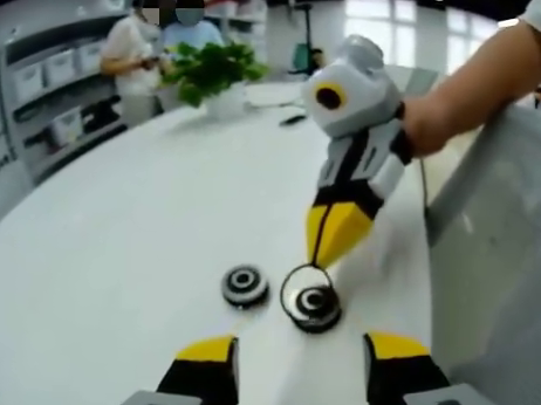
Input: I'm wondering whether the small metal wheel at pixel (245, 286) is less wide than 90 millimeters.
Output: Yes.
